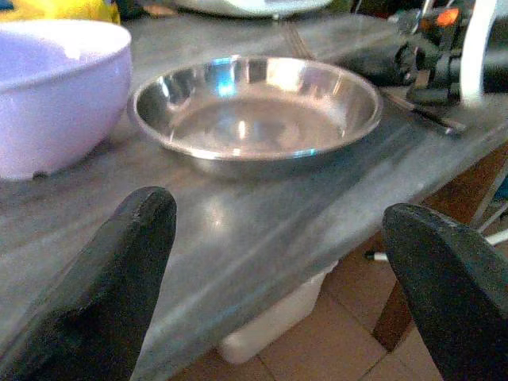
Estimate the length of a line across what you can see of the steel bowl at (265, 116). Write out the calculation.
True size ≈ 14.0 cm
Opposite edges: (132, 116), (380, 116)
Size in the image = 380 − 132 = 248 px
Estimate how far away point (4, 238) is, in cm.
14.6
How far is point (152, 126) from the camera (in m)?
0.195
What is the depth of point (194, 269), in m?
0.133
